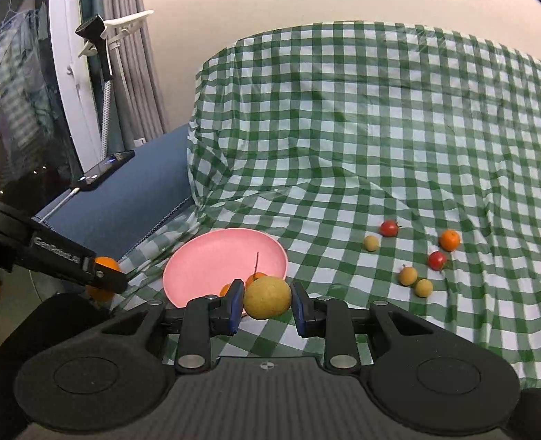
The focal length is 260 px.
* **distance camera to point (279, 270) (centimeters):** 37.8
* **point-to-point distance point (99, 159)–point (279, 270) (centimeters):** 108.4
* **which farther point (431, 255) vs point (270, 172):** point (270, 172)
